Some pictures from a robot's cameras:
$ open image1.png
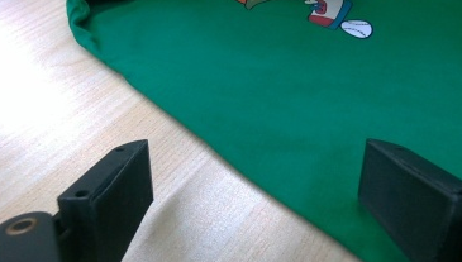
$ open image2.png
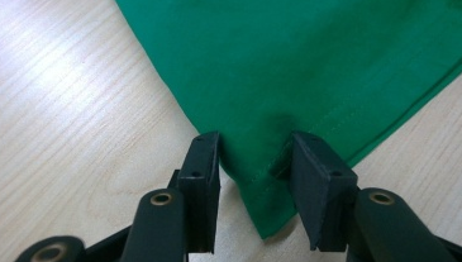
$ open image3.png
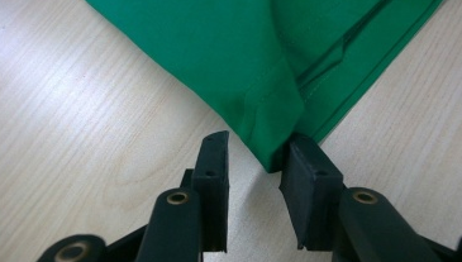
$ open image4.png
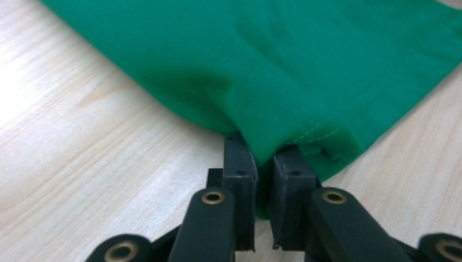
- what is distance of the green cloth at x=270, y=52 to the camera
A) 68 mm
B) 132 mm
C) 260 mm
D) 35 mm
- B
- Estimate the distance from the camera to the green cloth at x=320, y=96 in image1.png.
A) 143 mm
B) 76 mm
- A
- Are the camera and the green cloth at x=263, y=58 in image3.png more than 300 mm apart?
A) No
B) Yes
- A
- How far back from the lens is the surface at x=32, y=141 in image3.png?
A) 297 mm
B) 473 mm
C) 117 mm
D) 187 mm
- D
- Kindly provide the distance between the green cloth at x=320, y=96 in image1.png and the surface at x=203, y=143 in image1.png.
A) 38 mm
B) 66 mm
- B
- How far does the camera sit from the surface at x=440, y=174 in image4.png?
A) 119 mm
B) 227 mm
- A
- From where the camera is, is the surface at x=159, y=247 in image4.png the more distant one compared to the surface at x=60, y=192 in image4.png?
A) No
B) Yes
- A
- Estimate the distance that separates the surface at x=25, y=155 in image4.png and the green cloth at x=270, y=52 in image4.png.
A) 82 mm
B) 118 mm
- B
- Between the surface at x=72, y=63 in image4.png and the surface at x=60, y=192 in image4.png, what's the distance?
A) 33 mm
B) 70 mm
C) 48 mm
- B
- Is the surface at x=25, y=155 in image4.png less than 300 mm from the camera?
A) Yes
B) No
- A
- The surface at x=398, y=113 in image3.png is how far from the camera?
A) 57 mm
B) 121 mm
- B
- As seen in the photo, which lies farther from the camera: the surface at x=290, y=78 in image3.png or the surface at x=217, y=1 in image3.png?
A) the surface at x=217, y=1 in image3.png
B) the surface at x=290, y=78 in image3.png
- A
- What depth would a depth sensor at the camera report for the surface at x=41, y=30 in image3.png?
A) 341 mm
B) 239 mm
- B
